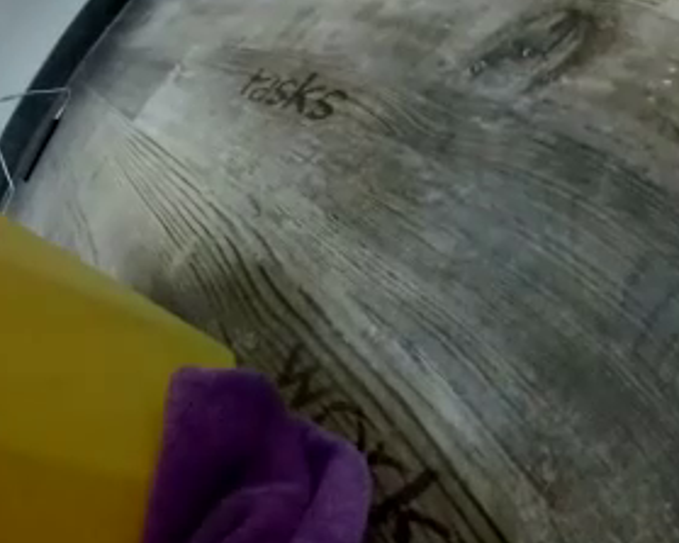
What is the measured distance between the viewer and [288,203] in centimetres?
18.0

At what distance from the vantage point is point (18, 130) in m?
0.891

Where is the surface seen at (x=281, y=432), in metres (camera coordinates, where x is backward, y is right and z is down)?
(-0.108, -0.017, 0.050)

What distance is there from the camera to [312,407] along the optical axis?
125 millimetres

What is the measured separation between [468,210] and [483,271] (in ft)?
0.079

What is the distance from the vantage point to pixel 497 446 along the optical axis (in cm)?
9.4

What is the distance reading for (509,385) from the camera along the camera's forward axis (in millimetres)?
102

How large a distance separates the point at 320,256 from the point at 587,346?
9.9 cm

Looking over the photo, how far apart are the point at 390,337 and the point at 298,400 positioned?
0.133 feet

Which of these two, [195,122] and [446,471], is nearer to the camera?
[446,471]

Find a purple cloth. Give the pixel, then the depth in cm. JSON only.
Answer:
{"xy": [266, 522], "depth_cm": 8.3}

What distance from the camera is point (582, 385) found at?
0.093 m

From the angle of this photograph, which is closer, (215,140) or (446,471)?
(446,471)

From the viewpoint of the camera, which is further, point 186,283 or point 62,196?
point 62,196

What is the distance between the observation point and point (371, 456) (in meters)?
0.108

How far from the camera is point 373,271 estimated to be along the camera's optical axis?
141 mm

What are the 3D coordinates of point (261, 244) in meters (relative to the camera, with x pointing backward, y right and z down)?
(-0.176, -0.036, -0.013)

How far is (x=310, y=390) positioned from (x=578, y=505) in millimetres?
91
